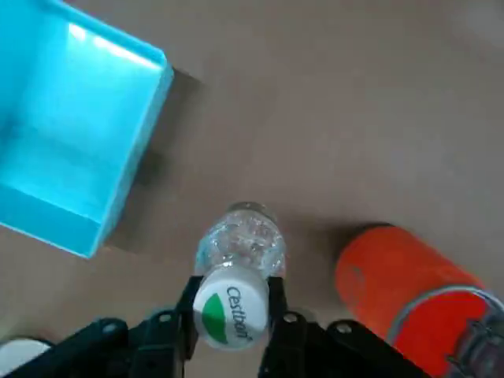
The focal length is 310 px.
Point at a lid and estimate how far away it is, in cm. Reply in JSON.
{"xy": [230, 307], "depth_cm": 12.3}
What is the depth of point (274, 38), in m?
0.493
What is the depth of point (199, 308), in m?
0.124
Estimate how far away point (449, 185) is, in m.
0.565
